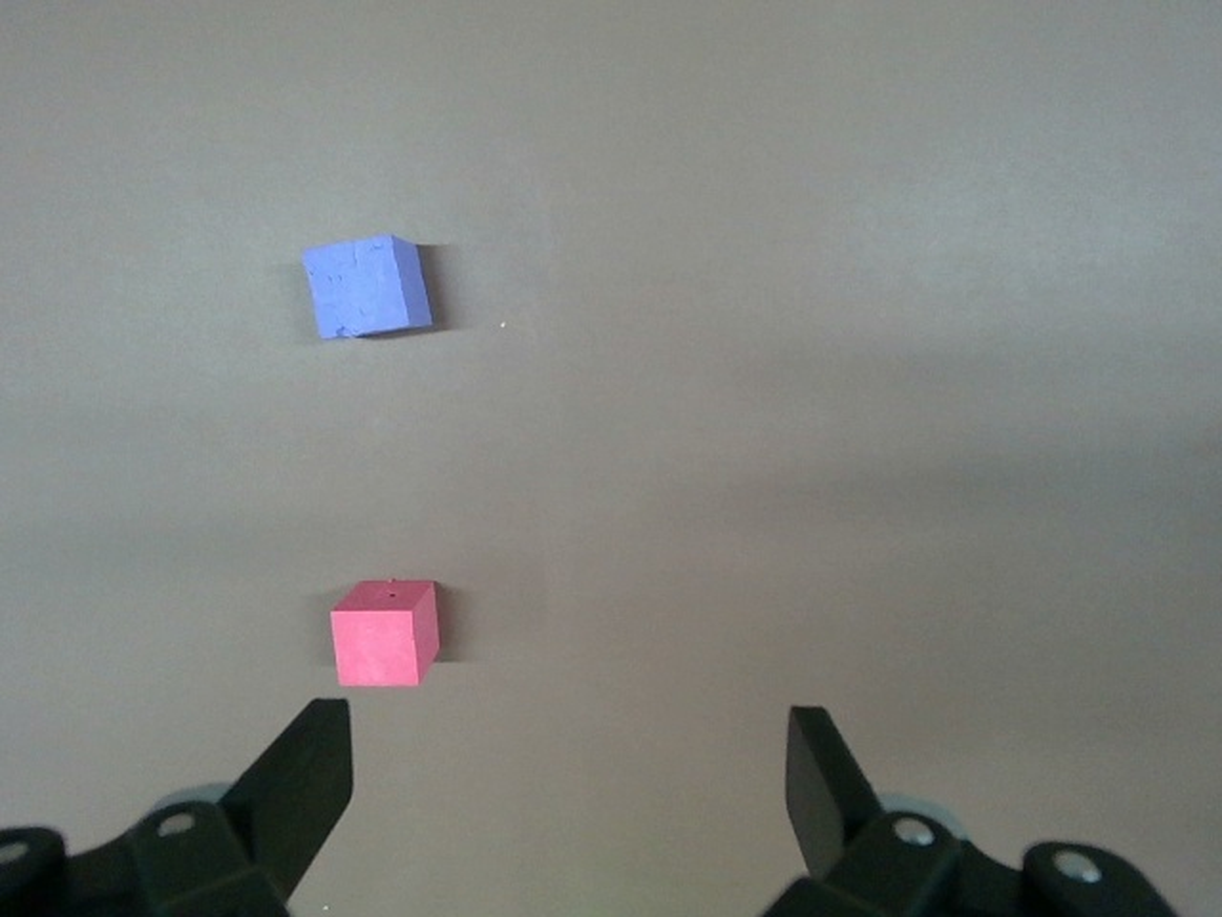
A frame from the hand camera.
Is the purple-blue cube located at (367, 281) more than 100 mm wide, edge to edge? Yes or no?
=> No.
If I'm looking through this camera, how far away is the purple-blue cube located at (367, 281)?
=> 48.3 cm.
